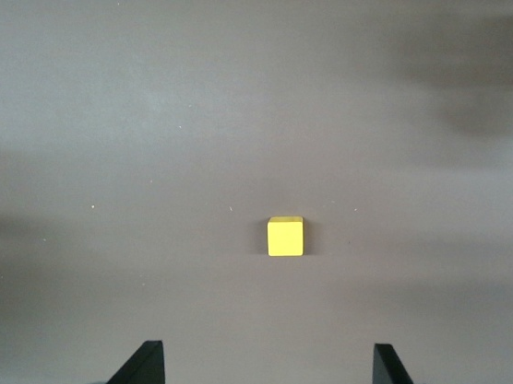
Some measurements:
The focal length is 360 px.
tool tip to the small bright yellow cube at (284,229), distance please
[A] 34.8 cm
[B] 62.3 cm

[A]

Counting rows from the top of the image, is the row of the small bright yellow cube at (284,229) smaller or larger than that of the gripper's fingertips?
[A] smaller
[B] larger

[A]

